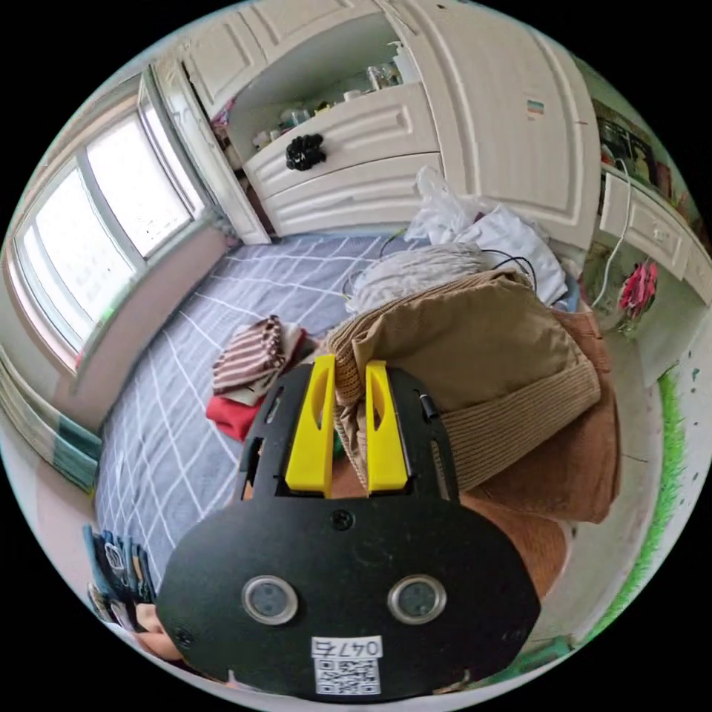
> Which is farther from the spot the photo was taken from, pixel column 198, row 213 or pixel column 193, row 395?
pixel column 198, row 213
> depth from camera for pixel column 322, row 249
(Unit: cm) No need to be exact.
105 cm
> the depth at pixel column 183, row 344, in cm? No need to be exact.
103 cm
